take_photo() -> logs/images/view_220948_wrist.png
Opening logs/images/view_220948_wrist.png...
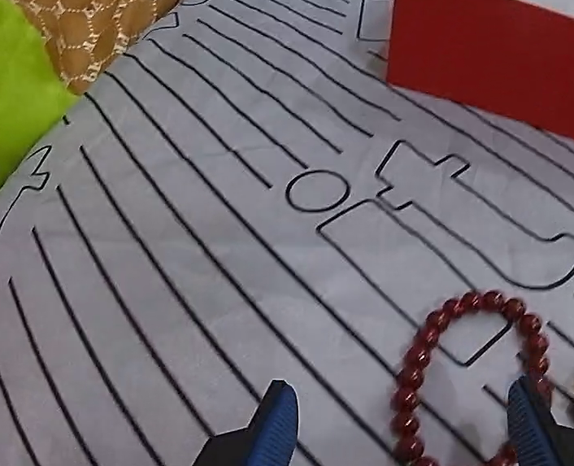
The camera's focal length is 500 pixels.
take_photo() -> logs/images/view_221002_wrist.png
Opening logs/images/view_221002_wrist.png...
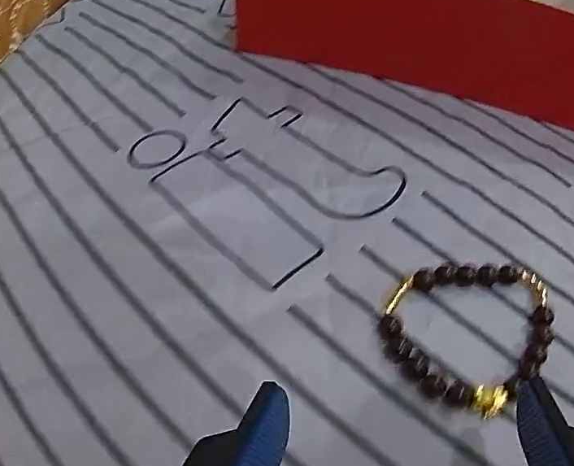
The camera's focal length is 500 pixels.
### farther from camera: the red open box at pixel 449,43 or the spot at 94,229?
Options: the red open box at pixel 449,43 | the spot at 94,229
the red open box at pixel 449,43

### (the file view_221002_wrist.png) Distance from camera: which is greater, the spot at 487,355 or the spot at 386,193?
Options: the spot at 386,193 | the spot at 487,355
the spot at 386,193

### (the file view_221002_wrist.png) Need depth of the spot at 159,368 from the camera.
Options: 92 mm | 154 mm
154 mm

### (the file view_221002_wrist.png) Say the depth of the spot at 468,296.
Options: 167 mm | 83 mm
167 mm

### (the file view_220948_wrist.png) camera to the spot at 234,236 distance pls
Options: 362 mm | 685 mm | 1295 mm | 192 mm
192 mm

